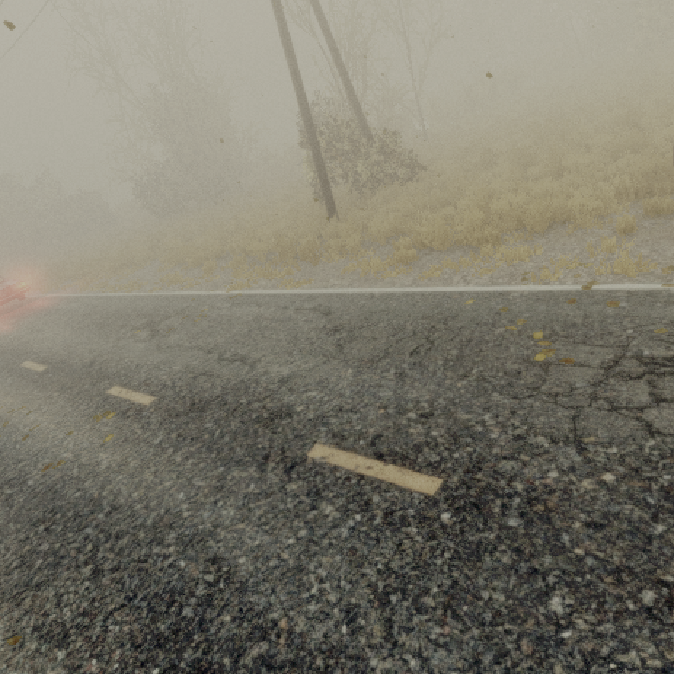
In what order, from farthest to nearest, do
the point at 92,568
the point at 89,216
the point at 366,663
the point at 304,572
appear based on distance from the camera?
the point at 89,216 > the point at 92,568 > the point at 304,572 > the point at 366,663

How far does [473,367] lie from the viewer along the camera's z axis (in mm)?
4937

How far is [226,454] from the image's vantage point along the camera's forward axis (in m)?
5.23

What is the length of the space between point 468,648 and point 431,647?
0.22 meters

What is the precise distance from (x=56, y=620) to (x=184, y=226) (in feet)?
70.5

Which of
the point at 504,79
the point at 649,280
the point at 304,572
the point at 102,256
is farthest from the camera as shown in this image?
the point at 504,79

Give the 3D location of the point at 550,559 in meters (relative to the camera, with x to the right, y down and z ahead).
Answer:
(1.37, 1.42, 2.81)

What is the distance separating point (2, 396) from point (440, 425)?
31.5 ft

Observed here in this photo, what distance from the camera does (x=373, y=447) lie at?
439 centimetres

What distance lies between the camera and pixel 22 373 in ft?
36.1

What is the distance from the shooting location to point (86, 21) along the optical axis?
23.4m

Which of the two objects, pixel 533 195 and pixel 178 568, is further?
pixel 533 195

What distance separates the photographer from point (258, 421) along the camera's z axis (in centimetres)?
558

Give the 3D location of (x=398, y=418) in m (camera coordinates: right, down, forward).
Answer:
(0.63, 0.83, 4.64)

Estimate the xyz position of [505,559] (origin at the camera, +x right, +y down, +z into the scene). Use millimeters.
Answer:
(1119, 1472, 2927)

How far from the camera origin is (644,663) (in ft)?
7.13

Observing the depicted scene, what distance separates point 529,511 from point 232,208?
23.2m

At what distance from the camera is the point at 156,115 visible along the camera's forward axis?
26760 millimetres

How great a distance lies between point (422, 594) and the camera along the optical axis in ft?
9.71

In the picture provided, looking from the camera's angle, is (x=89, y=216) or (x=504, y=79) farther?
(x=89, y=216)

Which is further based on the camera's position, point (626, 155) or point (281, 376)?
point (626, 155)

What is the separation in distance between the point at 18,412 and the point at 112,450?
3.79m
